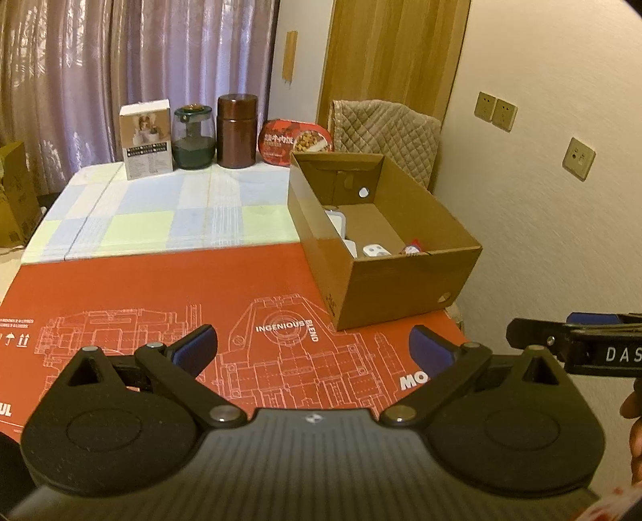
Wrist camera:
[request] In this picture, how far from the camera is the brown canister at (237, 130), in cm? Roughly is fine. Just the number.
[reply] 71
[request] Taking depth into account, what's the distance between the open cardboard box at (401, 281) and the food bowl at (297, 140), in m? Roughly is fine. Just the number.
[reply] 0.54
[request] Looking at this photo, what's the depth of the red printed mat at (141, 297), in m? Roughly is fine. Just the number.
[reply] 0.40
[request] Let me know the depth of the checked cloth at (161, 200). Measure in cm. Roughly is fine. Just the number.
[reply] 61
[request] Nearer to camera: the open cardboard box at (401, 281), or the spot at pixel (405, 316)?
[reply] open cardboard box at (401, 281)
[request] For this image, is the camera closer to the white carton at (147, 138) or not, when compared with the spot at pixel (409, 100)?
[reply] Yes.
